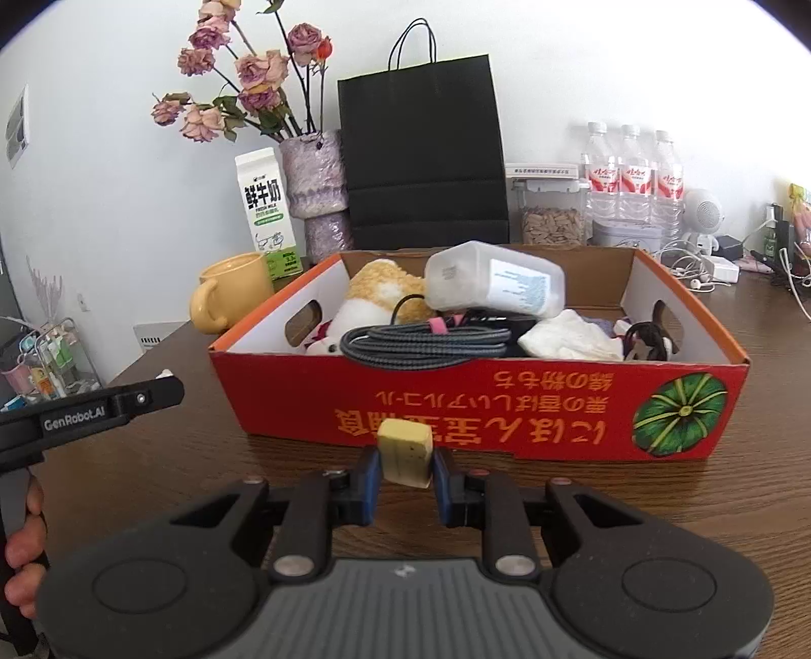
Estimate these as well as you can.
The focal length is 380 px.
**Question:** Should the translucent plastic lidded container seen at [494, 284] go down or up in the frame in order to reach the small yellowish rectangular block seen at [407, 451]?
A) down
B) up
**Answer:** A)

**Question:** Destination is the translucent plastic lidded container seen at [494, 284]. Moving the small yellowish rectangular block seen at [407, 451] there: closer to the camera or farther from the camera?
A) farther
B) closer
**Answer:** A)

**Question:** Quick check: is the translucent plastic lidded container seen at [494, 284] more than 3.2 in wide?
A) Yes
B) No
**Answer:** B)

